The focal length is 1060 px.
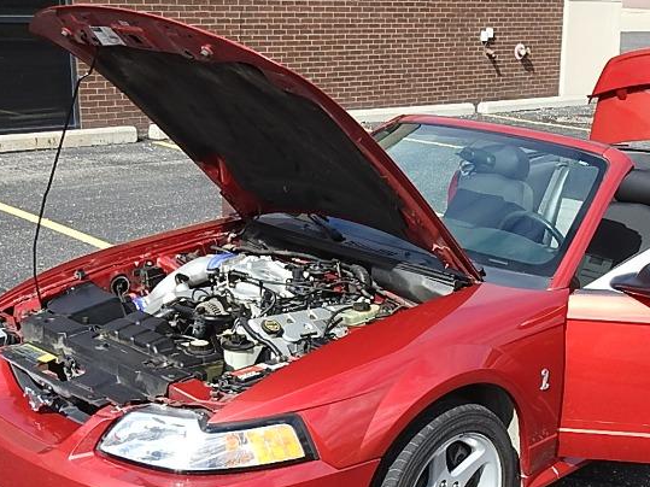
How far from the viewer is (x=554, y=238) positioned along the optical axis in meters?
3.92

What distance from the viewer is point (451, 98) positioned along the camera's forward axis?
635 inches

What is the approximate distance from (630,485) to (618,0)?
14.8m

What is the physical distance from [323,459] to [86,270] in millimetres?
1776

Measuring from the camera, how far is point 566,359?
3678mm

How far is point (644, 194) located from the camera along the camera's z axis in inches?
169

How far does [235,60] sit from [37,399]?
1.25 meters

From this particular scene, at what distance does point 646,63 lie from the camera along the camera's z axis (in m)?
6.05

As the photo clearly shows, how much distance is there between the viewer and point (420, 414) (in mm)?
3263

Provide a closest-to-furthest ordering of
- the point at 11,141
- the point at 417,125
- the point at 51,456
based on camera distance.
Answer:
the point at 51,456, the point at 417,125, the point at 11,141

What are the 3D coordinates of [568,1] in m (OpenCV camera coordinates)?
(3.96, -3.93, 17.13)

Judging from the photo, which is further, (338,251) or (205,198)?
(205,198)

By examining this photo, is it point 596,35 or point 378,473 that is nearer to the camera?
point 378,473

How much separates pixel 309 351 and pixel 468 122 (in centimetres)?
173

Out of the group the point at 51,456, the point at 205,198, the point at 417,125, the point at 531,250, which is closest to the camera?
the point at 51,456

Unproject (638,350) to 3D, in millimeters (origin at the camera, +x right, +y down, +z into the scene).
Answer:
(1100, 372, 3606)

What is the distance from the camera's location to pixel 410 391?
3196mm

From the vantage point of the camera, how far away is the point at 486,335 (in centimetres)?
342

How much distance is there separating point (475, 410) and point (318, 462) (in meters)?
0.63

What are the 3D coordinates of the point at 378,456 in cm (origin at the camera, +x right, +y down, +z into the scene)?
(16, 64, 314)

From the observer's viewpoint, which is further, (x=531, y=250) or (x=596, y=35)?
(x=596, y=35)

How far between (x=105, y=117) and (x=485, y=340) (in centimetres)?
1015

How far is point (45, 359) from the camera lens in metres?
3.72
